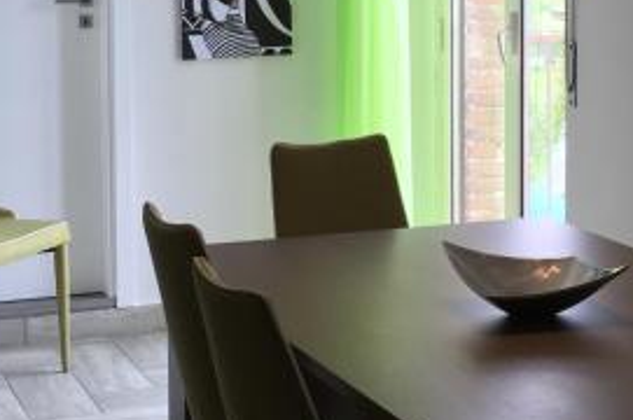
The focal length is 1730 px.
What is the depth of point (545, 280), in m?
3.364
